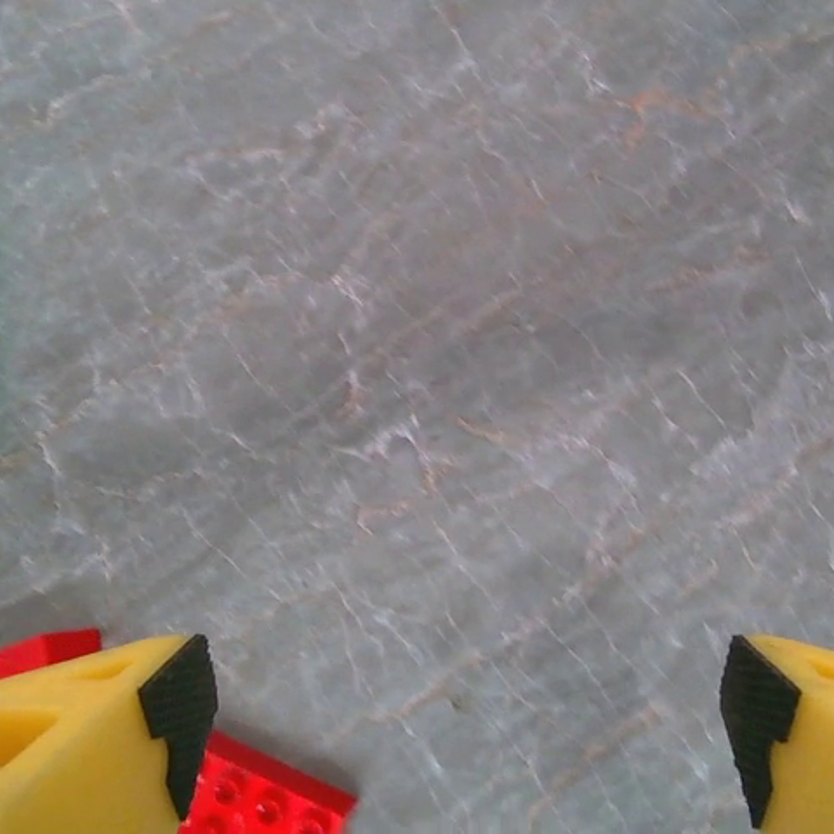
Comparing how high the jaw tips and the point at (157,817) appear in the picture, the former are higher.
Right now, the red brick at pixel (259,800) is 179 mm from the gripper tips.
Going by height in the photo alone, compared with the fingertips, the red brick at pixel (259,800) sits lower.
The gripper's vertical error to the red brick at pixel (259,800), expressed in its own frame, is 145 mm down.
